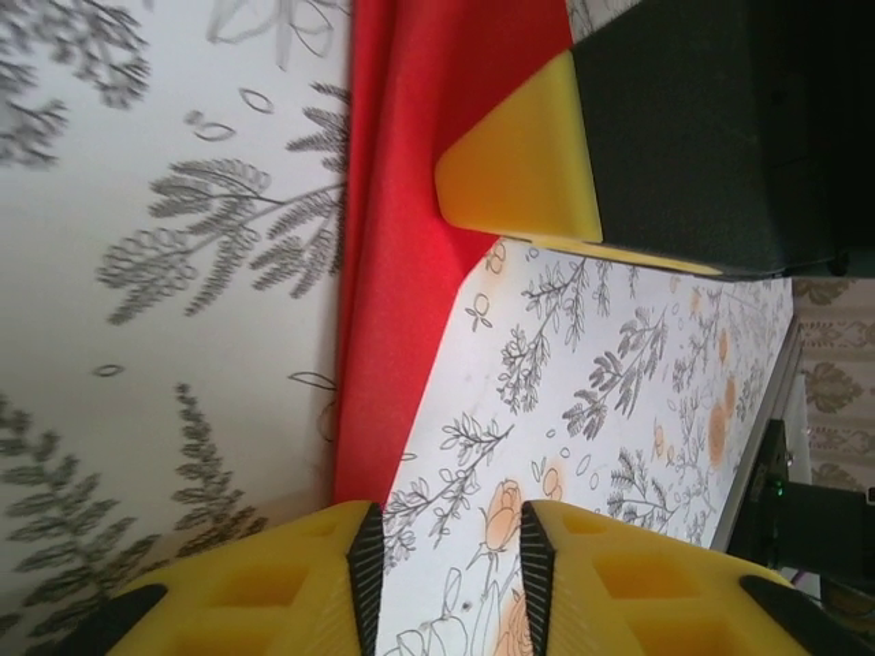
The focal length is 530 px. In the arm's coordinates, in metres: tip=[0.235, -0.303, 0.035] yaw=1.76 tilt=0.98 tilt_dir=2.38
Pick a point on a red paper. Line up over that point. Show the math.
Red paper: pixel (435, 62)
Going straight down, the gripper lands at: (375, 505)
Offset right in the picture ≈ 0.012 m
Offset up in the picture ≈ 0.094 m
Picture right, in the arm's axes = (cos(yaw), sin(yaw)) = (cos(1.76), sin(1.76)) = (-0.188, 0.982)
Picture up, in the arm's axes = (-sin(yaw), cos(yaw)) = (-0.982, -0.188)
Move = offset right · picture right + offset up · picture up = 0.012 · (-0.188, 0.982) + 0.094 · (-0.982, -0.188) = (-0.095, -0.006) m
New position = tip + move = (0.235, -0.303) + (-0.095, -0.006) = (0.140, -0.309) m
Distance to move = √((-0.095)² + (-0.006)²) = 0.095 m
Lined up to begin with (within 0.02 m)? 0.095 ≥ 0.02, so no
